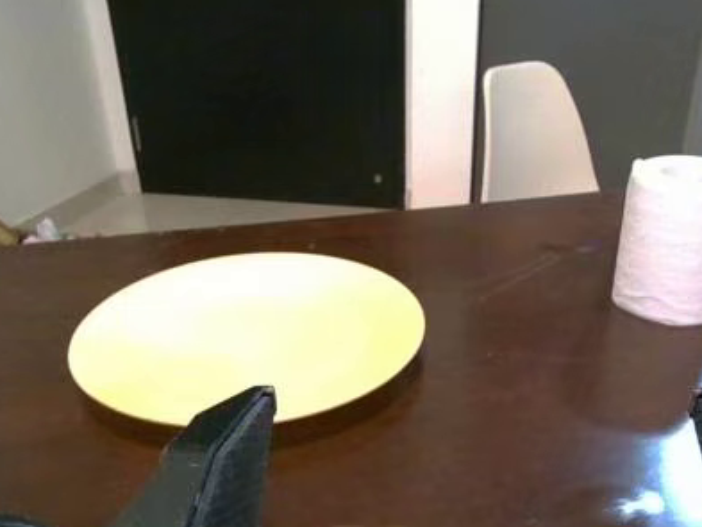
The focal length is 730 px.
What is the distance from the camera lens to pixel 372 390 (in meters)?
0.41

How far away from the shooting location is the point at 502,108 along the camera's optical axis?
1.17 meters

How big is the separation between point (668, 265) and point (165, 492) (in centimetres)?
43.8

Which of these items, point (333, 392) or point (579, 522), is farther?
point (333, 392)

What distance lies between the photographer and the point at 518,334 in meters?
0.46

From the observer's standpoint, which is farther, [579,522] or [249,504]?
[579,522]

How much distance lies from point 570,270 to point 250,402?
49.2 centimetres

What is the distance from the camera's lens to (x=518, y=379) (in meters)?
0.41

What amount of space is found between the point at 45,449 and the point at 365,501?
0.562 ft

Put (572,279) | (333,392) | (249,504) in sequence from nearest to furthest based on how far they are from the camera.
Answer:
(249,504) → (333,392) → (572,279)

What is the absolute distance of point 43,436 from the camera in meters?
0.38

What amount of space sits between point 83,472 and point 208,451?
30.6cm

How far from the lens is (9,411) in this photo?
405mm

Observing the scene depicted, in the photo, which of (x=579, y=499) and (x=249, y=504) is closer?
(x=249, y=504)

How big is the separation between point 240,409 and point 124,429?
0.32 meters

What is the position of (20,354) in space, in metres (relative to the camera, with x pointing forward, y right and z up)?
(0.463, -0.206, -0.058)

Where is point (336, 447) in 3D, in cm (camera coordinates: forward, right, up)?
(36.1, -0.6, -9.4)

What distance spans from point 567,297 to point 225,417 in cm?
45.3

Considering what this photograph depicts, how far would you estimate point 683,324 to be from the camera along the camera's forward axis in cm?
46.1

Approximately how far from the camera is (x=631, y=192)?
46.6 cm

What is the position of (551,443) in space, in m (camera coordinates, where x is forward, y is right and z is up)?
(0.355, 0.103, -0.092)

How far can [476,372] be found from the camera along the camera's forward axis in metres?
0.42

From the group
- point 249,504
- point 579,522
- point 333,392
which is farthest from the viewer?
point 333,392
